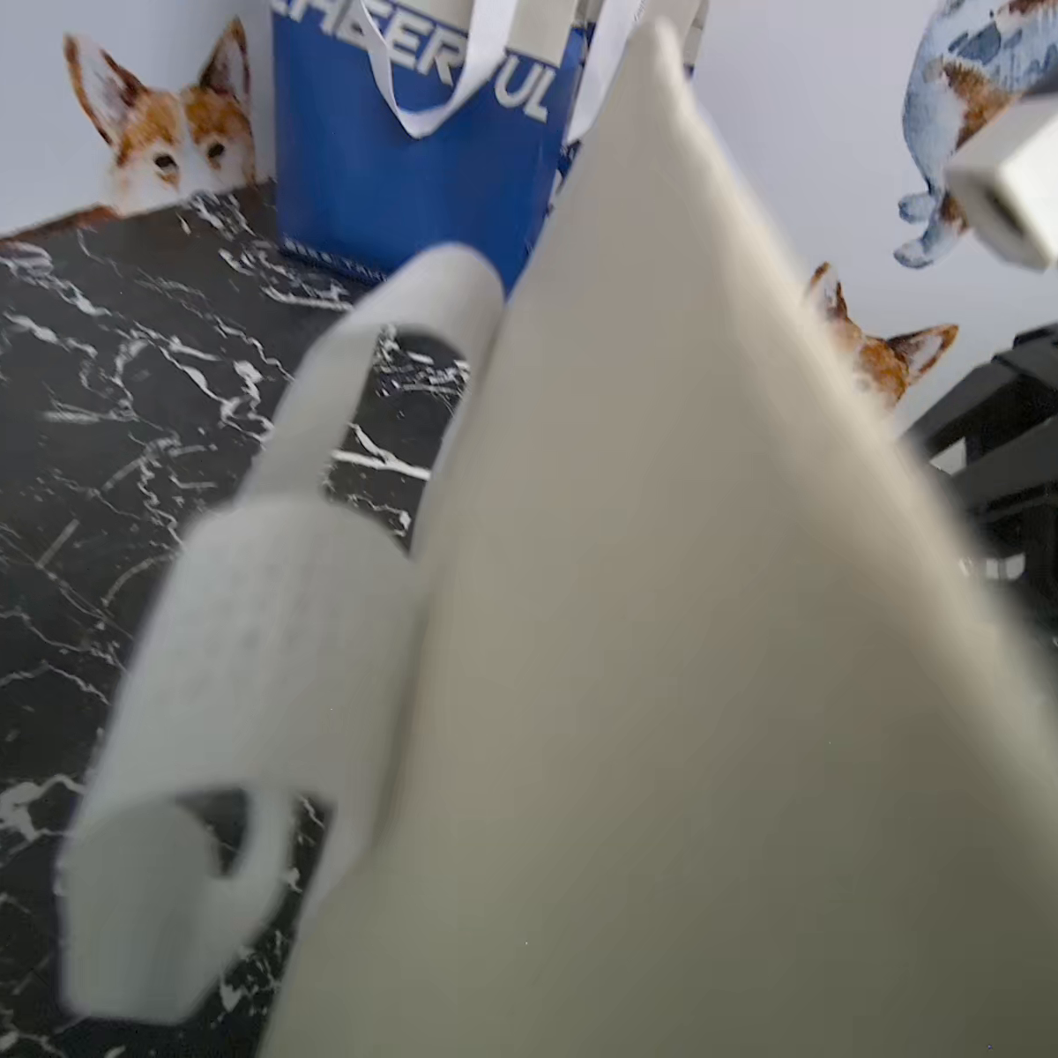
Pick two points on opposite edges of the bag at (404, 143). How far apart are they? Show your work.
True span ≈ 19.8 cm
Endpoints: (277, 143), (563, 143)
Span in pixels = 563 - 277 = 286 px
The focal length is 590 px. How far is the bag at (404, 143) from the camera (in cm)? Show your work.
Depth = focal length · true span / span in pixels = 590 · 19.8 / 286 = 40.8 cm
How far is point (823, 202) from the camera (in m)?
0.553
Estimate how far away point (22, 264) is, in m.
0.374
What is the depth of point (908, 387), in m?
0.605
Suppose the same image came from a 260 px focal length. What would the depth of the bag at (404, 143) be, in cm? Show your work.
Depth = focal length · true span / span in pixels = 260 · 19.8 / 286 = 18.0 cm
